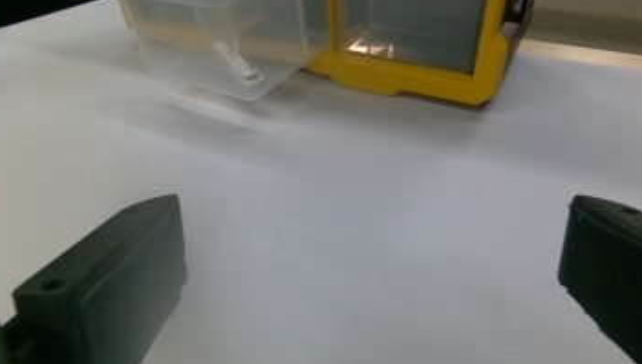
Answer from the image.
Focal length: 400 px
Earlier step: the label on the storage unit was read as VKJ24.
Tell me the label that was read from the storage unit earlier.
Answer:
VKJ24
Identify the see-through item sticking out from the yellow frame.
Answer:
A clear plastic drawer
depth from camera for the spot at (x=244, y=66)
Measure in cm. A rough figure will do. Use a full sentence.
Answer:
The depth of the spot at (x=244, y=66) is 26cm.
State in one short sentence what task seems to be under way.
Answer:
The gripper seems to be working with a clear drawer pulled out of a yellow-framed unit.
depth of point (x=597, y=22)
Measure in cm. A rough figure will do. Use a full sentence.
Answer:
Point (x=597, y=22) lies at roughly 88cm from the camera.
camera to point (x=171, y=359) distance pls
Measure in cm. A rough figure will do. Use a full sentence.
Answer:
Point (x=171, y=359) appears at a camera distance of 16cm.
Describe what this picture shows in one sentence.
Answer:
Two dark gripper fingers are spread apart over a white surface, with a yellow-framed case and an open clear plastic drawer at the top.
